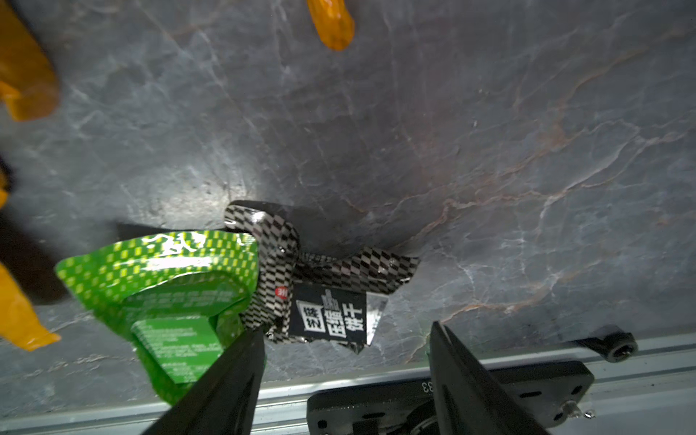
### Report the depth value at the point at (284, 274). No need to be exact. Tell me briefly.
Around 10 centimeters.

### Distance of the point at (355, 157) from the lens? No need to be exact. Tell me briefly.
I'd say 9 centimeters.

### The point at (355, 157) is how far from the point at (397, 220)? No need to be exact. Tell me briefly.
The distance is about 3 centimeters.

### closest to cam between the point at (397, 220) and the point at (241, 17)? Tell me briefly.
The closer one is the point at (241, 17).

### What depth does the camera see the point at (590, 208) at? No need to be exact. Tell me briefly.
Close to 11 centimeters.

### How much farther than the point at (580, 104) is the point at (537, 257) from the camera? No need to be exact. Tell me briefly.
Something like 3 centimeters.

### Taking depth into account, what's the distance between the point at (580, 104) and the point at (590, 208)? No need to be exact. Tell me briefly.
The distance is about 5 centimeters.

